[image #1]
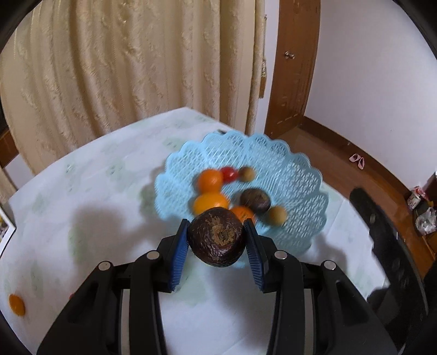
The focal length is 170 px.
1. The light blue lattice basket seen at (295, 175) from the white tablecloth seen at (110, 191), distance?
305 mm
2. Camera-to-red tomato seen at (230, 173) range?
248 mm
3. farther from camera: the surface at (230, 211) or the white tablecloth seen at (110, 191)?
The white tablecloth seen at (110, 191)
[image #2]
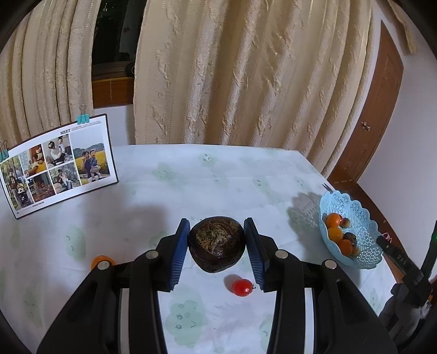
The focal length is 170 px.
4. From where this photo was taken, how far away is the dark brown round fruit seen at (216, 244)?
97 mm
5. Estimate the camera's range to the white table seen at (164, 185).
330 mm
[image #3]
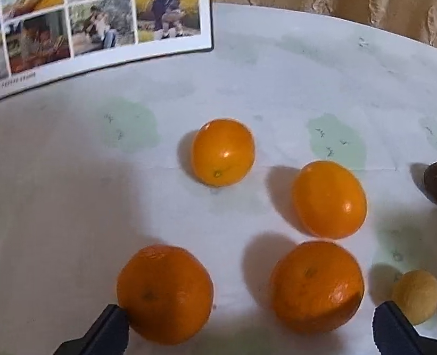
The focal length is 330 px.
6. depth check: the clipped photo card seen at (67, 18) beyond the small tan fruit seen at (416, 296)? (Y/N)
Y
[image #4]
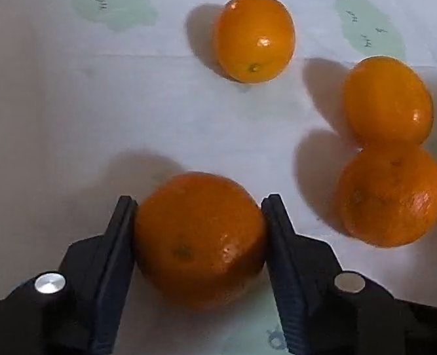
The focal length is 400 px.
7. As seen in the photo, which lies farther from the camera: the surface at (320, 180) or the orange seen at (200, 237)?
The surface at (320, 180)
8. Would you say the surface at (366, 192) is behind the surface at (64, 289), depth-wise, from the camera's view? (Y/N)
Y
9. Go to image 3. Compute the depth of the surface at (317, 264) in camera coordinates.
120 mm
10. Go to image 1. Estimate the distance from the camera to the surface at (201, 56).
597 mm
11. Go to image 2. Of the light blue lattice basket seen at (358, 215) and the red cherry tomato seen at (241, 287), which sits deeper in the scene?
The light blue lattice basket
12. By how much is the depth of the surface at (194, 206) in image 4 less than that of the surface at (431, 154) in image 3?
131 mm
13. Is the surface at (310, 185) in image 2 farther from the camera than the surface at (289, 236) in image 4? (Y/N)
Y
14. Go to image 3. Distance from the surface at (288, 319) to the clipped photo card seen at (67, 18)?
308 mm
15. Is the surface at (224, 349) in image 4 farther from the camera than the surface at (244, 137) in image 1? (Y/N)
N
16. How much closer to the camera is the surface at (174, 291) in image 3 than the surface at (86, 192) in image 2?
155 mm
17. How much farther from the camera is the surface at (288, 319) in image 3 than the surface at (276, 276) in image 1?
53 mm
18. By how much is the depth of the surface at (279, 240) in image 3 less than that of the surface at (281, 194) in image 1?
74 mm
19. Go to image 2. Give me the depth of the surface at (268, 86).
550 mm
